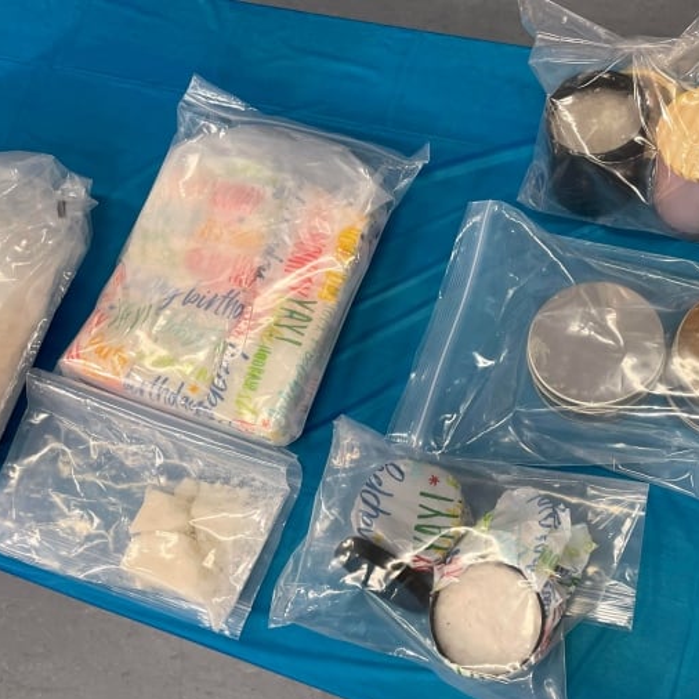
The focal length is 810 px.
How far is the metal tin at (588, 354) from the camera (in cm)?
79.0
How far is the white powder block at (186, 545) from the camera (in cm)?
89.6
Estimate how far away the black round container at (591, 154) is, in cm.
84.0
